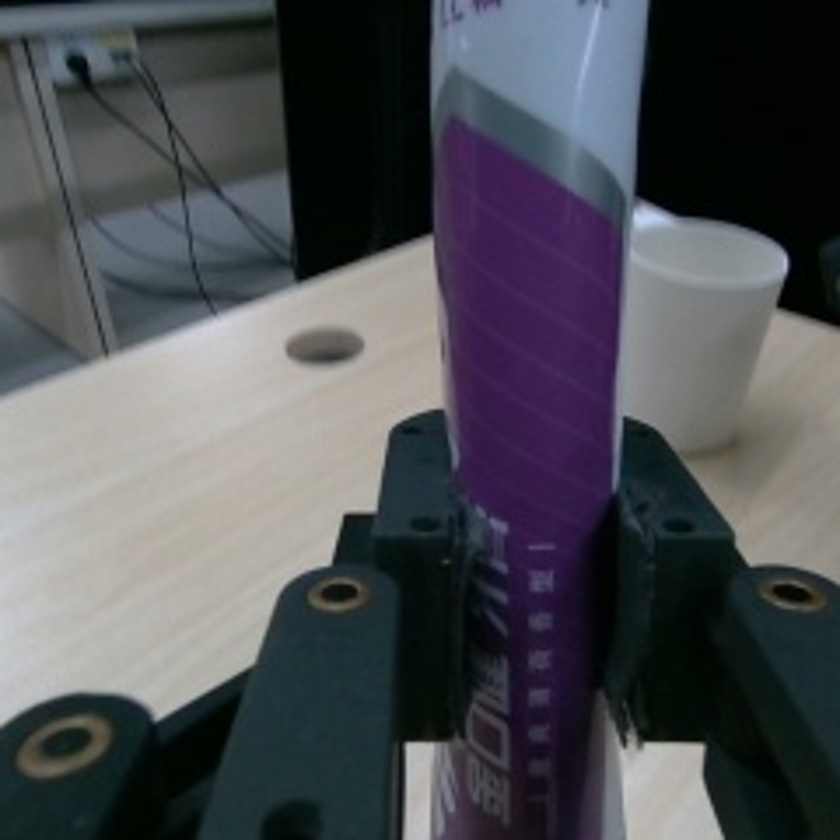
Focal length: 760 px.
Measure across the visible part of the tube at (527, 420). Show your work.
Physical size ~ 1.8 cm
Edges: (449, 420), (617, 420)
Size in the image = 617 - 449 = 168 px
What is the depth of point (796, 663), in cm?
6.1
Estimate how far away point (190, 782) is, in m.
0.07
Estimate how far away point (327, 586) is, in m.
0.07
